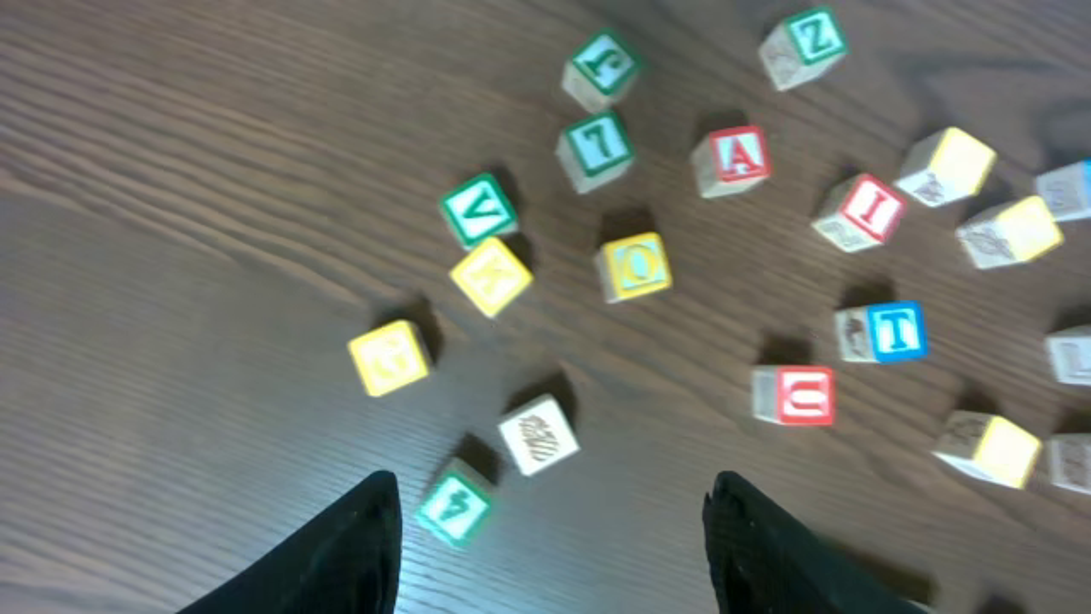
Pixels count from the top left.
Does the yellow cube seen at (946,162) measure wider than 2 cm across? (yes/no)
yes
What is the depth value of the yellow cube seen at (946,162), in centimeters? Tell me briefly.
30.7 cm from the camera.
